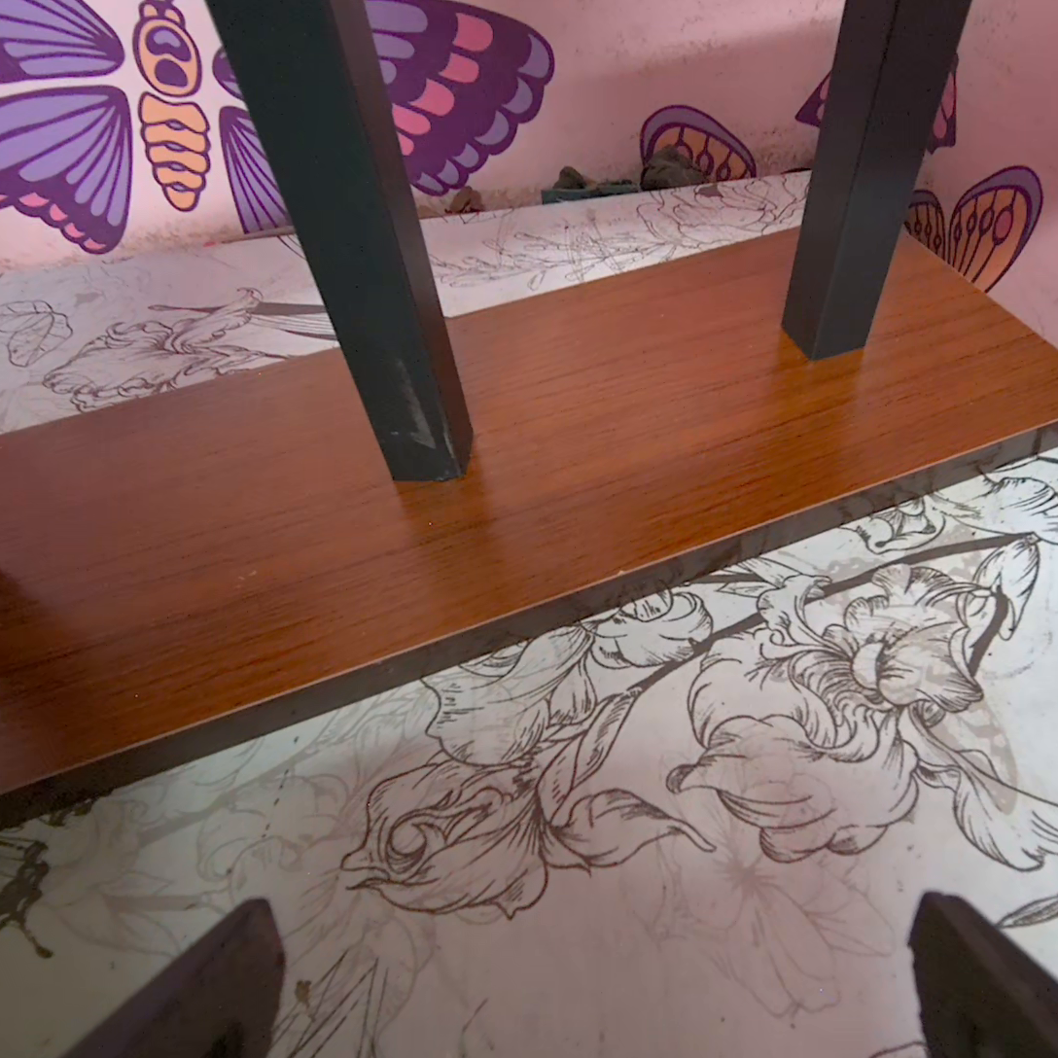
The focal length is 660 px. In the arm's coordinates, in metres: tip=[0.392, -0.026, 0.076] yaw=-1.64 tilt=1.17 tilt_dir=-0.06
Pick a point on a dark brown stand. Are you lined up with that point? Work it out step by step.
Dark brown stand: pixel (489, 478)
Spot straight below the gripper: (609, 1019)
Gap right in the image ≈ -0.040 m
Gap up in the image ≈ 0.145 m
Image right, in the arm's axes = (cos(yaw), sin(yaw)) = (cos(-1.64), sin(-1.64)) = (-0.069, -0.998)
Image up, in the arm's axes = (-sin(yaw), cos(yaw)) = (0.998, -0.069)
Move = gap right × image right + gap up × image up = -0.040 × (-0.069, -0.998) + 0.145 × (0.998, -0.069) = (0.147, 0.030) m
Goal = tip + move = (0.392, -0.026) + (0.147, 0.030) = (0.539, 0.004) m
Distance to move = √(0.147² + 0.030²) = 0.150 m
Lined up (within 0.02 m)? 0.150 ≥ 0.02, so no
